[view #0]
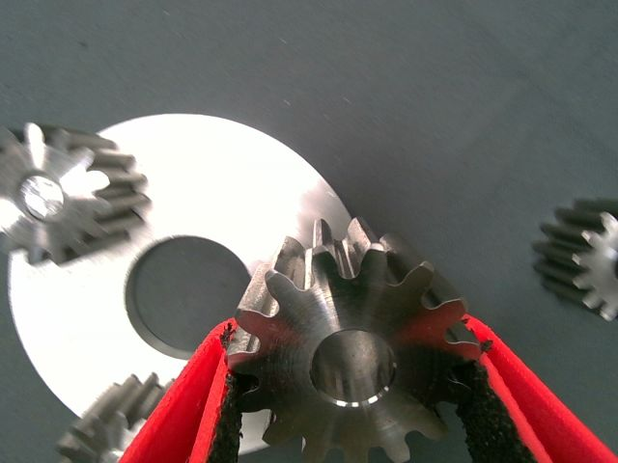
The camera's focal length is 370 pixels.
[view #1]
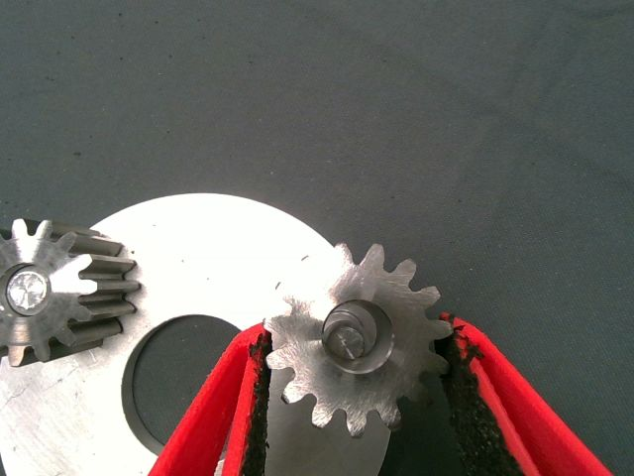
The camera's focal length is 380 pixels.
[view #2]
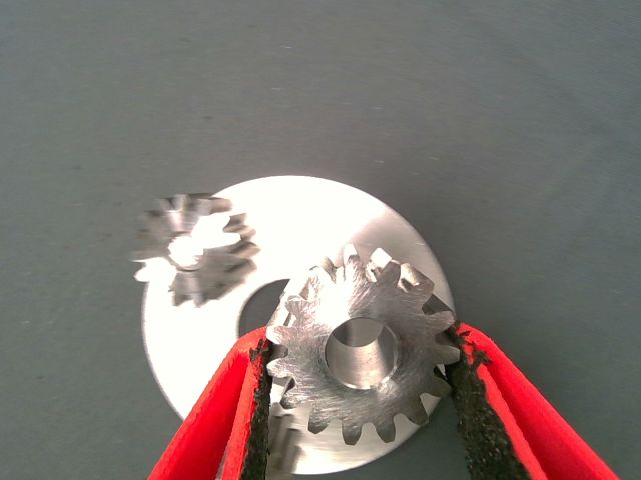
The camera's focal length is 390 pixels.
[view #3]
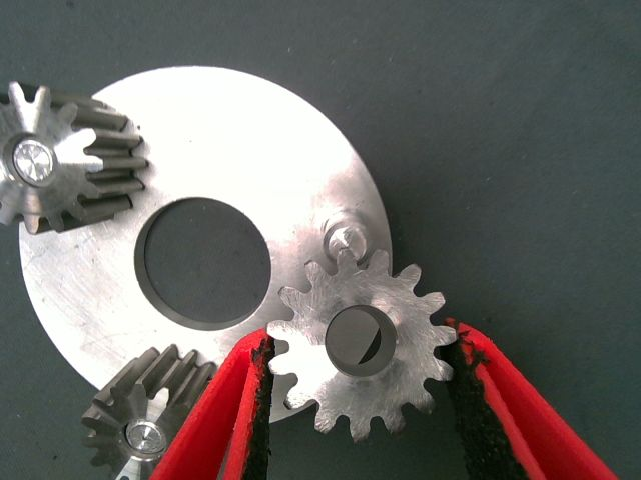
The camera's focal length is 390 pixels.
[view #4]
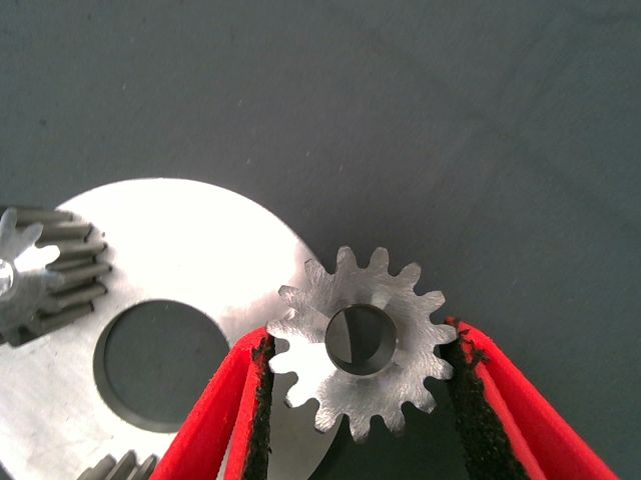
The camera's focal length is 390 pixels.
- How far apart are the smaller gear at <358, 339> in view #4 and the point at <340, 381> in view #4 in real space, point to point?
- approx. 2.4 in
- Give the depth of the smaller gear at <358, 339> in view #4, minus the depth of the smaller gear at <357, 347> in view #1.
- 2.3 in
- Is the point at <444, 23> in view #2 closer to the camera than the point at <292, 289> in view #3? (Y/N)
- N
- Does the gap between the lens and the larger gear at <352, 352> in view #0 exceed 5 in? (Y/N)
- N
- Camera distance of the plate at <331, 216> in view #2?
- approx. 6.3 in
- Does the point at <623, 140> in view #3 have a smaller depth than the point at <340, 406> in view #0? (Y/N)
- N
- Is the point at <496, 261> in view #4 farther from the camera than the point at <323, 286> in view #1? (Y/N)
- Y
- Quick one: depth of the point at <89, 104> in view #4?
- approx. 5.6 in
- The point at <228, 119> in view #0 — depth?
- approx. 5.5 in
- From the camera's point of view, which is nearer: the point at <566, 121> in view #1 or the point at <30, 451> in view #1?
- the point at <30, 451> in view #1
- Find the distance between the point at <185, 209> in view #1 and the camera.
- approx. 5.4 in
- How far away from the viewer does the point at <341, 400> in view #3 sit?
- approx. 3.2 in
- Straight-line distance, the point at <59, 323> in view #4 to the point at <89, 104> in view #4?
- approx. 3.2 in
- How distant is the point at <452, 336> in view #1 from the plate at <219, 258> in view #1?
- approx. 3.3 in
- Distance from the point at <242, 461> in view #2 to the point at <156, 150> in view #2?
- approx. 5.8 in
